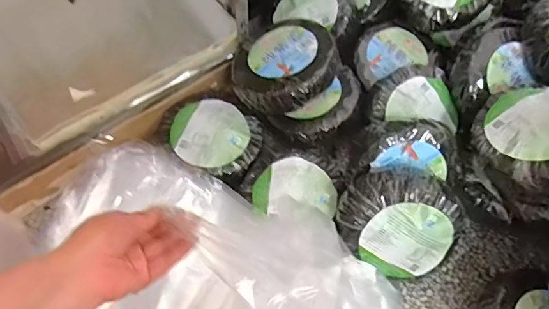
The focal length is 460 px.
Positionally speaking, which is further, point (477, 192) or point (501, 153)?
point (477, 192)

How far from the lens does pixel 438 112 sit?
2.819 ft

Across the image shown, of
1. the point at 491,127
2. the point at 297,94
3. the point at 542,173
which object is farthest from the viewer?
the point at 297,94

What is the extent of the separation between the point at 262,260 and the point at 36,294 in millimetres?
199

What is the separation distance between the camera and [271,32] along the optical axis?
900mm

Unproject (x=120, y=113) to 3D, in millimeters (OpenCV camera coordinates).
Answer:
(-288, -76, 855)

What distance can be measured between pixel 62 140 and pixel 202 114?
256 millimetres

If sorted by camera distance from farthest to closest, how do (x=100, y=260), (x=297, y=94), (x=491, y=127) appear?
(x=297, y=94) > (x=491, y=127) > (x=100, y=260)

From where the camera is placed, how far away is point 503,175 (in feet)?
2.444

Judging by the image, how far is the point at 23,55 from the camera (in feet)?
3.268

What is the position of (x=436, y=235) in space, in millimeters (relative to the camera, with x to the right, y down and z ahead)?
(257, 129, 721)

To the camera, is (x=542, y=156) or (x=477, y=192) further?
(x=477, y=192)

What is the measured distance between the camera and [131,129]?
87.5 cm

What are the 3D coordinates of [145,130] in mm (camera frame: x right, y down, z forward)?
(-253, -47, 896)

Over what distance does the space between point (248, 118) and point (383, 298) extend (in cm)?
42.7

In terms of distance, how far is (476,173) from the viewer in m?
0.864

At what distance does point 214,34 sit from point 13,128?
0.450m

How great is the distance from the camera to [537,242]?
33.58 inches

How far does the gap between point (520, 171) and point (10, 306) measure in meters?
0.677

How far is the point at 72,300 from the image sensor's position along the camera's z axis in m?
0.364

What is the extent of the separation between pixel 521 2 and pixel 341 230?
0.620 metres

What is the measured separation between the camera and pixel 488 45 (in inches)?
33.24

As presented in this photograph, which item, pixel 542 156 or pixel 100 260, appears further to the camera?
pixel 542 156
